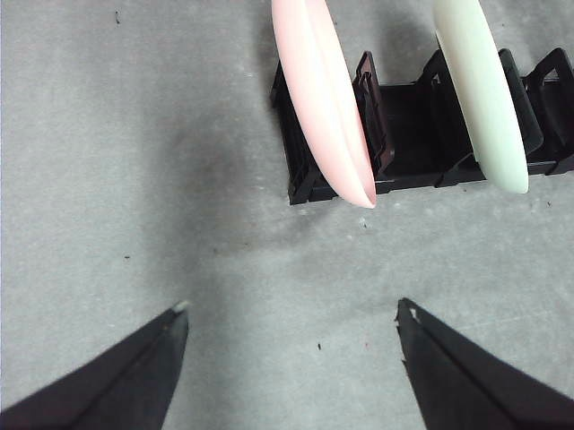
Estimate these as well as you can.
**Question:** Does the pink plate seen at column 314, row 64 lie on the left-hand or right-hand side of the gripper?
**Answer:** Right

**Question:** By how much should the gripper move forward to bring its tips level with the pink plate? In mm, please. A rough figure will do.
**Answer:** 156 millimetres

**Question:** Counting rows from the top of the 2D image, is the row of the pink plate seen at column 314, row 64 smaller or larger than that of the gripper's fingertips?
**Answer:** Smaller

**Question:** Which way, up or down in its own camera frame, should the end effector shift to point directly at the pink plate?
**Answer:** Up

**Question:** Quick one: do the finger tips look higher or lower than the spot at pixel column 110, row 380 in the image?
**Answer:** Higher

